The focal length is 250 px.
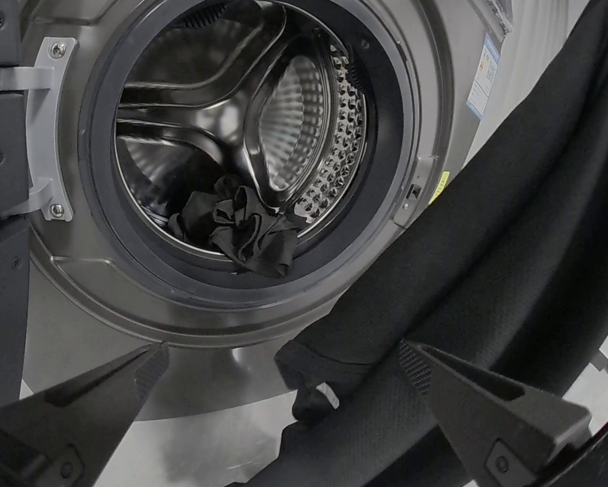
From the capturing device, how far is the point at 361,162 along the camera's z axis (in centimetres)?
32.3

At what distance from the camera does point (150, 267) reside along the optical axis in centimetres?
19.8

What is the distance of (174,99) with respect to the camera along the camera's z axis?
0.35m

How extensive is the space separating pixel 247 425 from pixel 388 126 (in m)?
0.55

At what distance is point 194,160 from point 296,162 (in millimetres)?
222

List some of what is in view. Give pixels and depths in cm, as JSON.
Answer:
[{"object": "drum", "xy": [240, 220], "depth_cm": 34.9}]

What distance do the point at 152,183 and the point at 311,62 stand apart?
40.8 centimetres

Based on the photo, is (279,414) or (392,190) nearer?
(392,190)

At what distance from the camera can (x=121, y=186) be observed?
7.37 inches

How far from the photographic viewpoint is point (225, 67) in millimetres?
354

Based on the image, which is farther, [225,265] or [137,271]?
[225,265]

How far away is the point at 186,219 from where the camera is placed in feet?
1.27

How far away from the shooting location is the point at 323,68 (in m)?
0.44

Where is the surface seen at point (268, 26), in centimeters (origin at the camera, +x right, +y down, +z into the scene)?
(-5.7, -39.9, 35.2)

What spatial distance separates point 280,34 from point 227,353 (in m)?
0.54

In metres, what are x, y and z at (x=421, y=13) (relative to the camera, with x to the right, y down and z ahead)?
(0.128, -0.228, 0.177)

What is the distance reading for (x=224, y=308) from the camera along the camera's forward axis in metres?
0.27

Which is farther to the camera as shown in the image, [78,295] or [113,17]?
[78,295]
